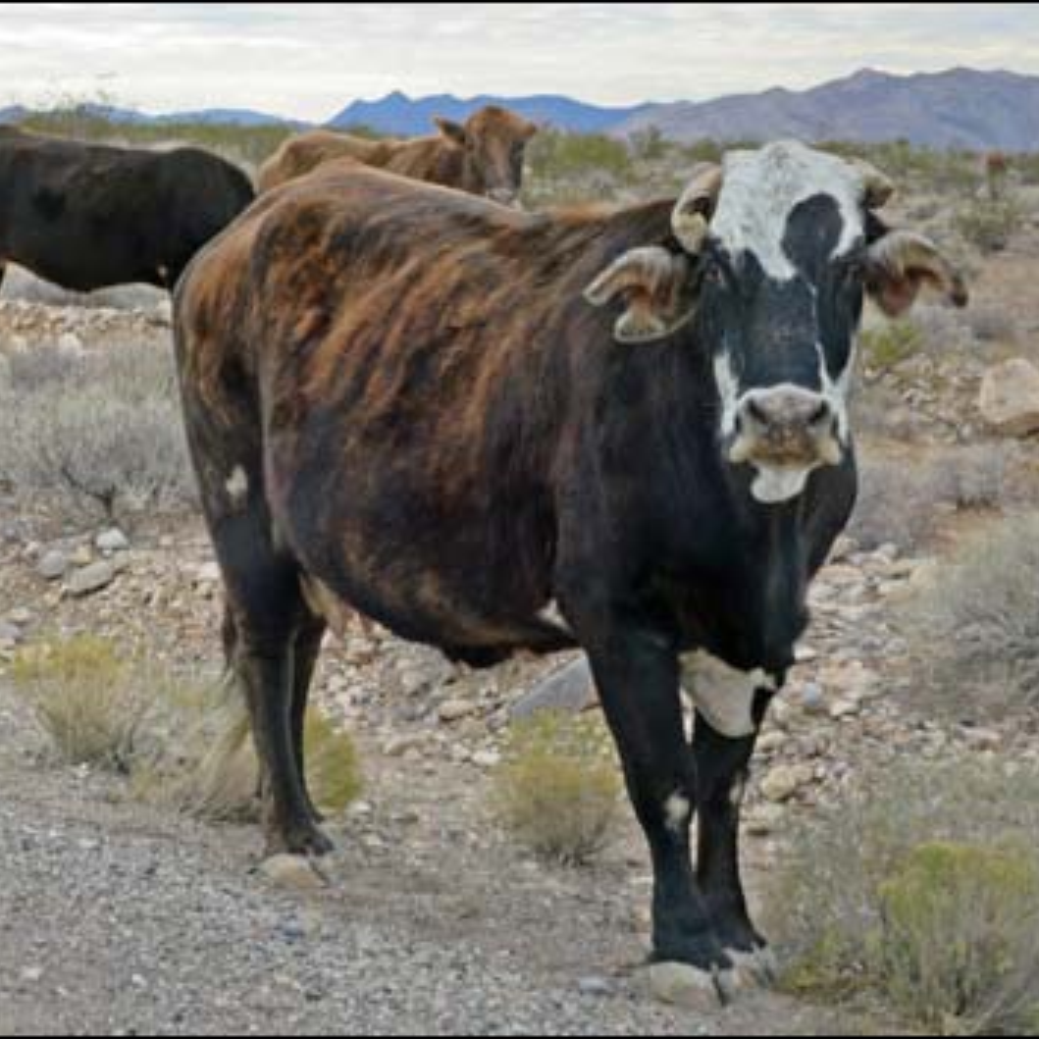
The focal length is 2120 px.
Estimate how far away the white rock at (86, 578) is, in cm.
1250.0
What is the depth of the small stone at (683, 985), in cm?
597.3
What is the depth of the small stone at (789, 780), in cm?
925.8
